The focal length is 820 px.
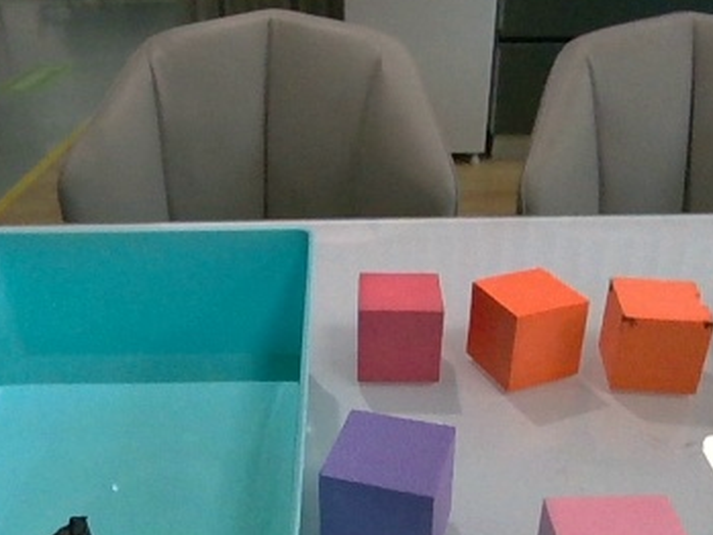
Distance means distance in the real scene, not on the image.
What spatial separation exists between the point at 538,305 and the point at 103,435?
0.994 feet

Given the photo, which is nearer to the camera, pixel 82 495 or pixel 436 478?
pixel 436 478

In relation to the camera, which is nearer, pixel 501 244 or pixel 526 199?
pixel 501 244

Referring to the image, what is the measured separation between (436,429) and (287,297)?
0.194m

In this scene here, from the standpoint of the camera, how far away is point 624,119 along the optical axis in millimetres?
1057

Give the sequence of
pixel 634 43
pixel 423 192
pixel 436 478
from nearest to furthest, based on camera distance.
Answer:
1. pixel 436 478
2. pixel 423 192
3. pixel 634 43

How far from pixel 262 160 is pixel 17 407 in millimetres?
587

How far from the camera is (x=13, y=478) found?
18.99 inches

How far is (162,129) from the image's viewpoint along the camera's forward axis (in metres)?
1.048

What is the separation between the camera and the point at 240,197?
1072 millimetres

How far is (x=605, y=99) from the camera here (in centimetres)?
105.1

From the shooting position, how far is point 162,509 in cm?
46.0

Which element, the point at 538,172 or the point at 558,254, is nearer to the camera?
the point at 558,254

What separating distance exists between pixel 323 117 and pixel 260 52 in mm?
122

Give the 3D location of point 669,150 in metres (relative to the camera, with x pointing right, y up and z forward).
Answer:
(0.402, 0.150, 1.075)

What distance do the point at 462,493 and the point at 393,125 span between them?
60.2 centimetres

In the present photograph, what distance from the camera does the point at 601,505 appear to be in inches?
14.67

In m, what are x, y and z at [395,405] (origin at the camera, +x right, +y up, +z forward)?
(0.027, -0.096, 0.560)

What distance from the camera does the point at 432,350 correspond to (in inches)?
22.36

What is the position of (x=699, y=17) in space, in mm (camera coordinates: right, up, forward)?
(446, 324, 1101)

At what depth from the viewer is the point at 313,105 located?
3.444ft

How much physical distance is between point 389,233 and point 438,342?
0.943 ft

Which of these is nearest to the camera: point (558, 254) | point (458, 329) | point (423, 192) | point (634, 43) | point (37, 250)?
point (37, 250)
